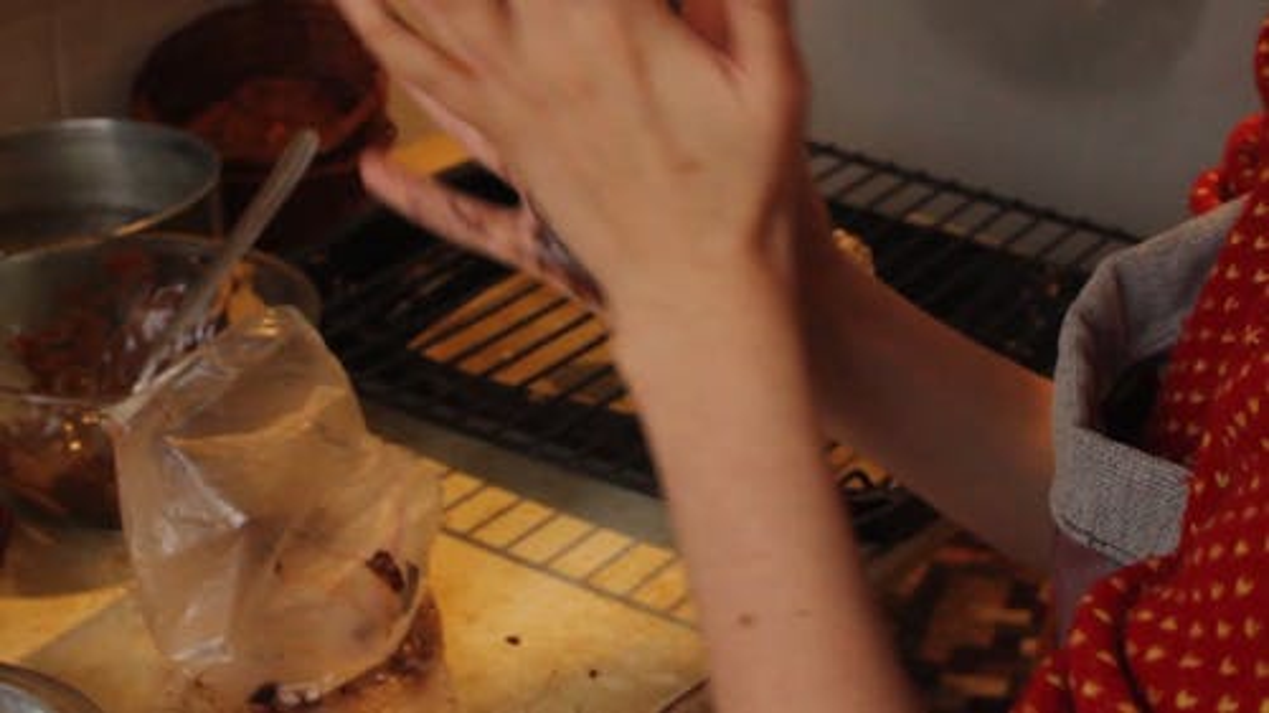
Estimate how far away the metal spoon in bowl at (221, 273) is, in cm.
167.5
